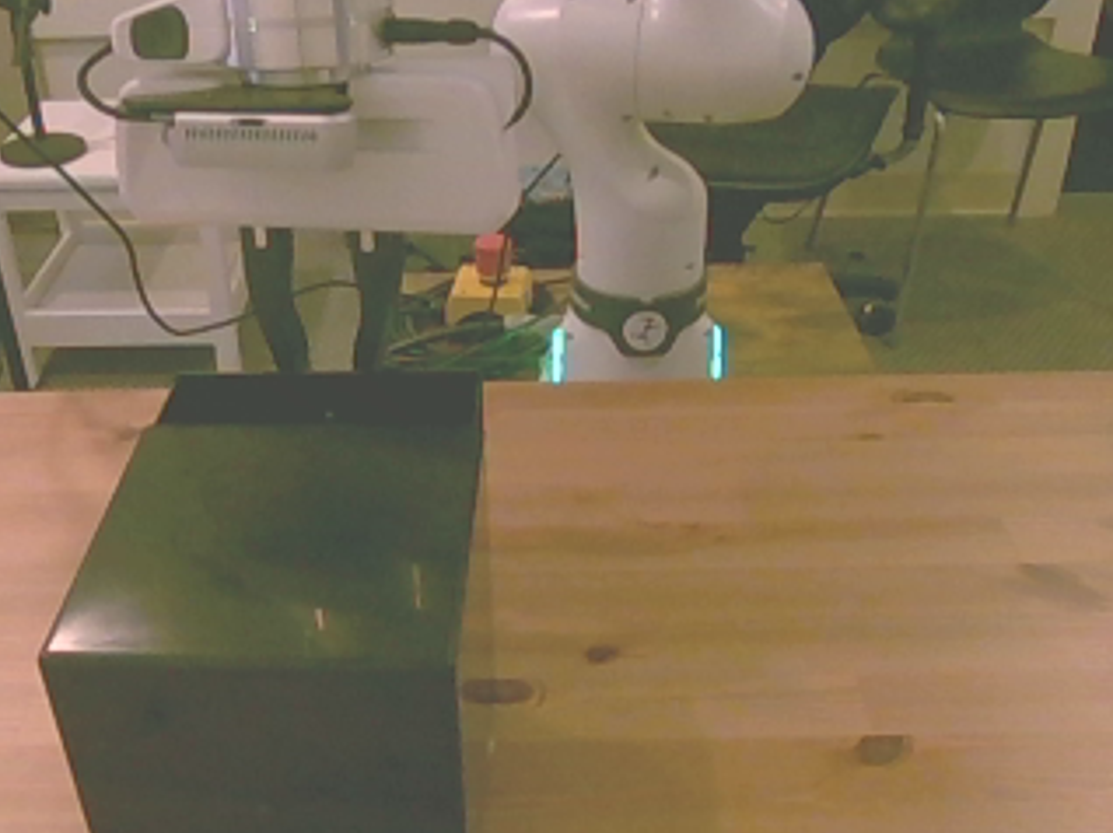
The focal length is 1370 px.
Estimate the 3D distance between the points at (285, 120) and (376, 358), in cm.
12.5
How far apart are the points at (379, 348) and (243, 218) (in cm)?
9.2
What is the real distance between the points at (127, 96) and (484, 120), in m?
0.174
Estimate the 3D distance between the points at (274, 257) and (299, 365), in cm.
6.3
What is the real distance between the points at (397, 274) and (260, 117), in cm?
9.9
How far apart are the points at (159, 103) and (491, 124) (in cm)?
16.4
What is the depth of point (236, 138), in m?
0.656
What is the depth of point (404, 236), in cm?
66.3
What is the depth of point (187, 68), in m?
0.630
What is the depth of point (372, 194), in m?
0.646
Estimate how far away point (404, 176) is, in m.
0.638
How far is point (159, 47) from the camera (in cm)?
62.9
